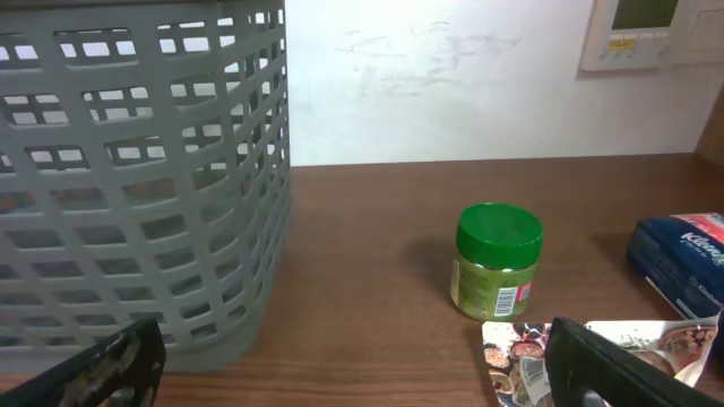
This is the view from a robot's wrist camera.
Is the gripper going to be short of the printed snack packet even after moving 43 mm in the direction it points? Return a boolean.
true
What lateral offset do the fingertips have to make up to be aligned with the green-lidded jar in mm? Use signs: + is right.
+104
How big is the sideways gap from the hand to the printed snack packet, and which way in mm? Positive means right.
+191
Homework: in the wrist camera image, how far above or below the gripper axis is the printed snack packet in mm? Count down as positive.
+101
How far in the gripper's pointing direction does the green-lidded jar lie beyond the fingertips in mm?
168
